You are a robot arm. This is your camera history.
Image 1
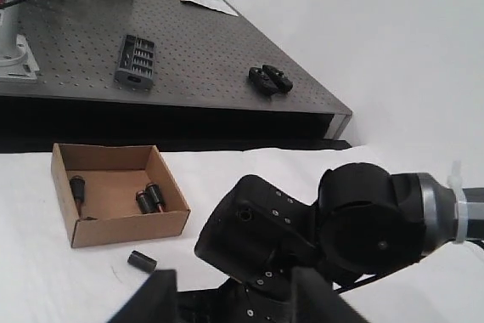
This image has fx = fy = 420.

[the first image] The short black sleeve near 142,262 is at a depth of 0.522 meters.
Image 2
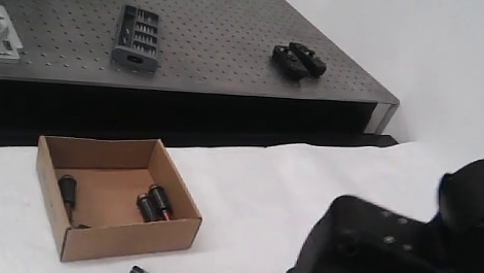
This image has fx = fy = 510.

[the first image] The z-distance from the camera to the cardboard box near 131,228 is 0.532 meters.
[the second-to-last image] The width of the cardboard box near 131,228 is 0.157 meters.
